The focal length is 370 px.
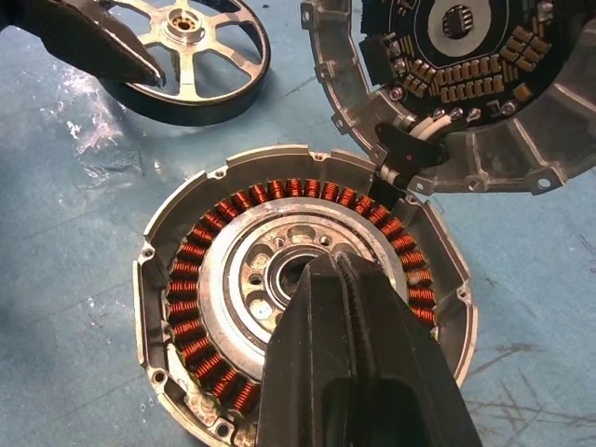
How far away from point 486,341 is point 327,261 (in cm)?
7.8

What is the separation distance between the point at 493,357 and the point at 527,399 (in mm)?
16

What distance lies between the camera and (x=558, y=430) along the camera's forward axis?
0.117 m

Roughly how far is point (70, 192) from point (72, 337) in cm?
6.2

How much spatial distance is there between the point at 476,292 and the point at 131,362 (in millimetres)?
125

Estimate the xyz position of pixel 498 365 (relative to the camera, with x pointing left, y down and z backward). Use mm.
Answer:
(-71, 49, -126)

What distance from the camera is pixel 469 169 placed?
10.5 centimetres

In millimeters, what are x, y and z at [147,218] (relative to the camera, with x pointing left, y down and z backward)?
(58, -2, -147)

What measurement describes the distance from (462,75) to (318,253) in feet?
0.209

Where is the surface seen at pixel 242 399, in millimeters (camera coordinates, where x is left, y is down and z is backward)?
(13, 44, -93)

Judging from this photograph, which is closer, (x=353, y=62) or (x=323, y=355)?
(x=323, y=355)

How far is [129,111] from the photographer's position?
178 mm

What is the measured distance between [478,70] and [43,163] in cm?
16.8

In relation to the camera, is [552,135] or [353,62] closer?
[552,135]

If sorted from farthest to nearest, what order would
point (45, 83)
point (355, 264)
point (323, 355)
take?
point (45, 83), point (355, 264), point (323, 355)

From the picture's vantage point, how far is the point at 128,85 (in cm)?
15.6

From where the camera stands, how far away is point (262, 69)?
0.181m

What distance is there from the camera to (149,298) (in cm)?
10.4

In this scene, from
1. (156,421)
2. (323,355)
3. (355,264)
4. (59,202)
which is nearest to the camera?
(323,355)

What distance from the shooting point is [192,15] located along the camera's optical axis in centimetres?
17.3

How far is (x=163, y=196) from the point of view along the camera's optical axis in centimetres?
15.4

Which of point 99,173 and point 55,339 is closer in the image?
point 55,339

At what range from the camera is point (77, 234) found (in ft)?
0.461
